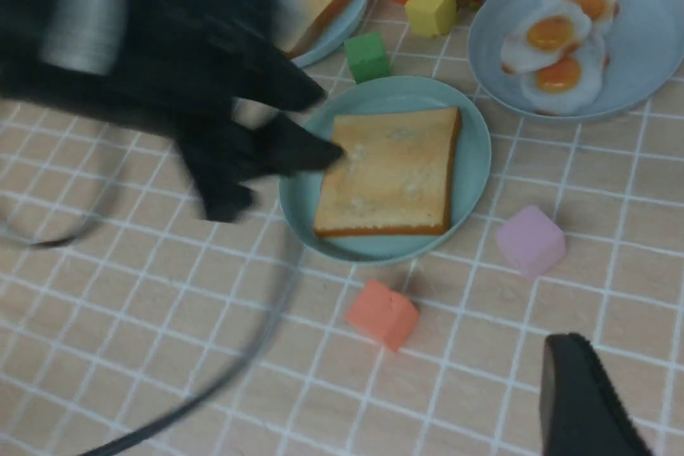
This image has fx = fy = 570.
How much is the distance from the fried eggs at (x=557, y=57) to the mint-green plate at (x=474, y=166) in metres?
0.120 m
How much is the distance from the grey-blue plate at (x=655, y=63) to the orange cube at (x=382, y=314) in metres?
0.310 m
How much is the distance from the tiled cloth at (x=633, y=190) to the pink cube at (x=531, y=240) in metres?
0.099 m
Width across the orange cube at (x=382, y=314), please. (in metres)
0.048 m
Planning a pinch grasp: is the pink cube at (x=531, y=240) narrower than the 0.07 m finger gap? Yes or no?
yes
Farther one, the fried eggs at (x=557, y=57) or the orange cube at (x=382, y=314)?
the fried eggs
